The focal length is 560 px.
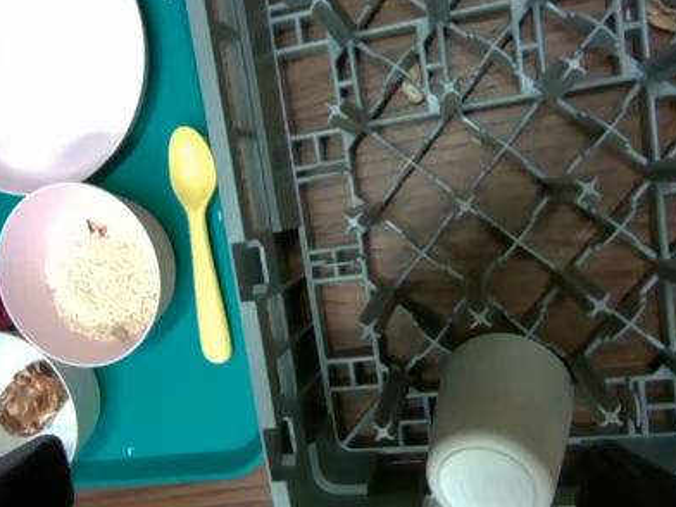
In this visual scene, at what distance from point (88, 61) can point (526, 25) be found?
28.2 centimetres

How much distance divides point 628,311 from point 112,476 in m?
0.371

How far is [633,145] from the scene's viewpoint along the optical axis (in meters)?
0.313

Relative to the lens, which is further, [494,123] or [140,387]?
[140,387]

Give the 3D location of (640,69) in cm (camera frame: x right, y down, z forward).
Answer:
(16.1, -9.8, 30.2)

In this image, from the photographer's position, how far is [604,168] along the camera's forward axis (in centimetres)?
31.9

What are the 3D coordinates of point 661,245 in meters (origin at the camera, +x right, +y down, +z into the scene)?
(0.178, -0.004, 0.312)

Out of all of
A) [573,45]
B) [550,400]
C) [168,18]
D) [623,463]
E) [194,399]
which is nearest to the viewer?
[623,463]

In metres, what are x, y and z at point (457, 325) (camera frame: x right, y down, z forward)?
(0.073, 0.044, 0.343)

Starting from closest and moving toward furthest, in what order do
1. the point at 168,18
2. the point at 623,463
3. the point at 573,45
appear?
1. the point at 623,463
2. the point at 573,45
3. the point at 168,18

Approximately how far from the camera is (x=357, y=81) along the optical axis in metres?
0.335

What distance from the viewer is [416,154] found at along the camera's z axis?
0.335 metres

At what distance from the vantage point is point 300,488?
0.974ft

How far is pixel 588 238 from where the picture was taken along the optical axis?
1.070 ft

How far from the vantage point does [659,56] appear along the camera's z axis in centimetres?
28.9

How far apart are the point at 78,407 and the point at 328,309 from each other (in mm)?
188

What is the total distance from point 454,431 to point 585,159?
0.170 metres

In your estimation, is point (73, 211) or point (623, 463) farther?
point (73, 211)

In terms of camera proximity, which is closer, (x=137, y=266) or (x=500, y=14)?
(x=500, y=14)

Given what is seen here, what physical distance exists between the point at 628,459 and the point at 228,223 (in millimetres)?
215

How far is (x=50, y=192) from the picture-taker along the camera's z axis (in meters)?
0.358

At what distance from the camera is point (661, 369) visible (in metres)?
0.320

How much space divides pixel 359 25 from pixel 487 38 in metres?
0.073
